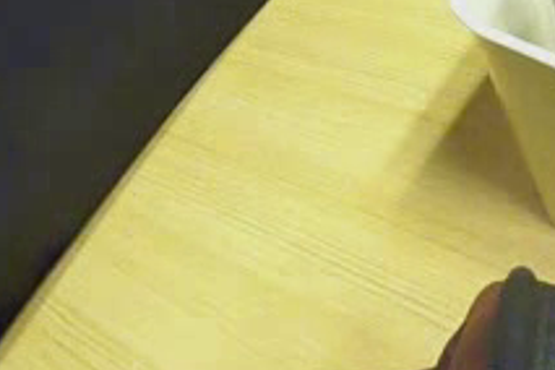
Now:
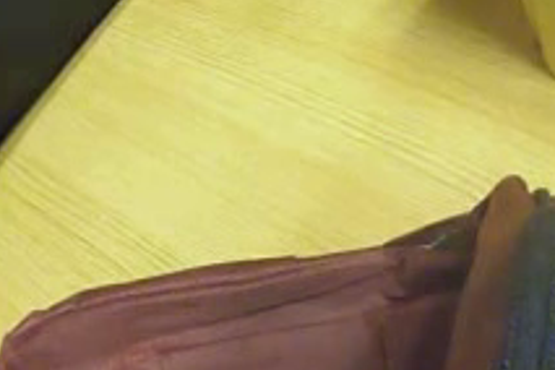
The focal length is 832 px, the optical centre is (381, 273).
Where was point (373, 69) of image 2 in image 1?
[383, 220]
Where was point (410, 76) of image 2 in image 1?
[417, 227]
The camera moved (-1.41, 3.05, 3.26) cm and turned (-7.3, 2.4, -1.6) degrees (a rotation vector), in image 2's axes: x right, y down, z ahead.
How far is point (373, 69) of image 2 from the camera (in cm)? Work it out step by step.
In image 1: (383, 220)
Lens distortion: too large to triangulate
Depth by eye ≈ 48.0 cm
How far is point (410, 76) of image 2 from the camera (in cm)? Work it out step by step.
In image 1: (417, 227)
Lens distortion: too large to triangulate
Depth by eye ≈ 47.1 cm
